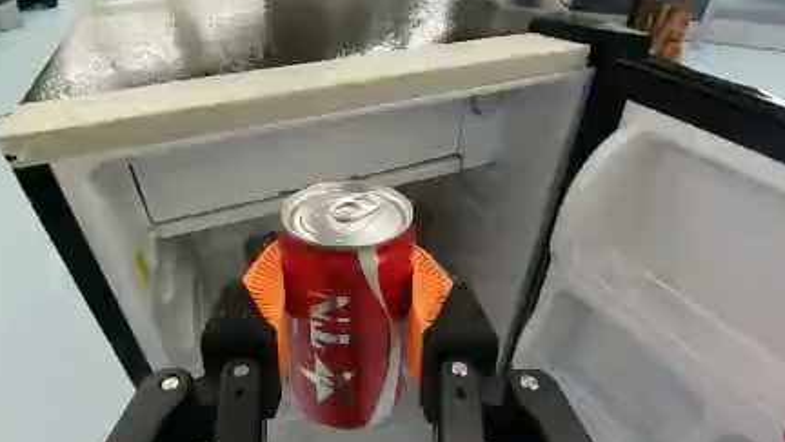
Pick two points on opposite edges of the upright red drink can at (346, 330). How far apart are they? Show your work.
True span ≈ 10.5 cm
Opposite edges: (346, 182), (346, 426)
Span in pixels = 426 − 182 = 244 px
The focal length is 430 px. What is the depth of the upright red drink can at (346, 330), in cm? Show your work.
Depth = focal length × true span / span in pixels = 430 × 10.5 / 244 = 18.5 cm
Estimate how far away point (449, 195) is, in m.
0.639
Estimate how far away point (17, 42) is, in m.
3.129
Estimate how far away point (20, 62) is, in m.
2.756
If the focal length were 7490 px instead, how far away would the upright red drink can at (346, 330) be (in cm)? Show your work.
Depth = focal length × true span / span in pixels = 7490 × 10.5 / 244 = 322.3 cm
